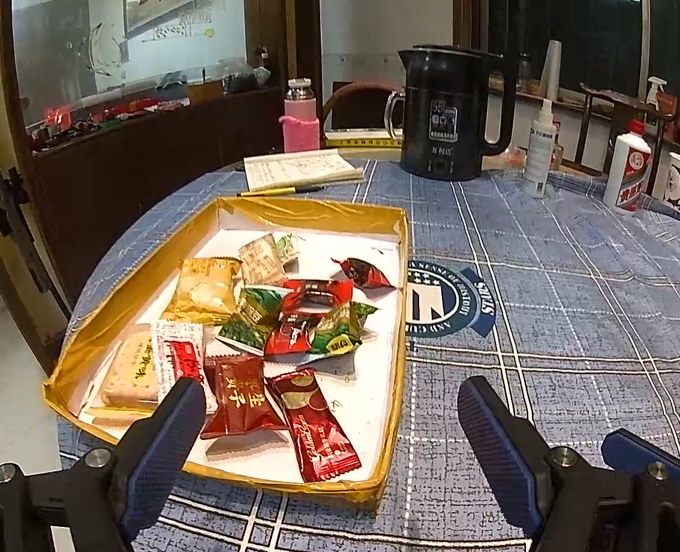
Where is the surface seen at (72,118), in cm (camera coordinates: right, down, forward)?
(-100.0, -59.7, 102.6)

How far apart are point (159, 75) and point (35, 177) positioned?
2.315 feet

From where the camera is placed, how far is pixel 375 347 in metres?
0.277

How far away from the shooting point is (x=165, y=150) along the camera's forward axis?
126.9 centimetres

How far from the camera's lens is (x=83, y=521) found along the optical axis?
0.047 meters

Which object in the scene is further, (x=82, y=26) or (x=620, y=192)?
(x=82, y=26)

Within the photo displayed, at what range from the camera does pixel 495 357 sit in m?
0.270

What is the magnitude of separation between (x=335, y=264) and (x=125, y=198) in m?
1.176

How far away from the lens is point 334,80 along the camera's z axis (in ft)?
6.358

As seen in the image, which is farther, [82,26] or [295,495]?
[82,26]

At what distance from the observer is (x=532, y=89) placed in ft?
4.619

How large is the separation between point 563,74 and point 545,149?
1.254 metres

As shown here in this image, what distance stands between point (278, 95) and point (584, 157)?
1462 mm

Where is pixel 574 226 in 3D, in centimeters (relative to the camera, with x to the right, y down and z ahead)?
(35.9, -7.6, 47.9)

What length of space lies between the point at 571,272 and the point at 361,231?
25.7 cm

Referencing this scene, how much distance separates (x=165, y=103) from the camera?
1.241 m

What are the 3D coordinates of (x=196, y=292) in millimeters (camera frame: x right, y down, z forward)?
(-119, 13, 291)

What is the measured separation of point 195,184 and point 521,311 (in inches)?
25.51

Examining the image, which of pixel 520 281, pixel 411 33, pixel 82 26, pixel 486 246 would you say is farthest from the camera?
pixel 411 33

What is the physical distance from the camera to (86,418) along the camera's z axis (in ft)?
0.665

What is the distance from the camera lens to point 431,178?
61.9 cm

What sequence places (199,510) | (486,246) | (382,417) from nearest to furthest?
(199,510) → (382,417) → (486,246)
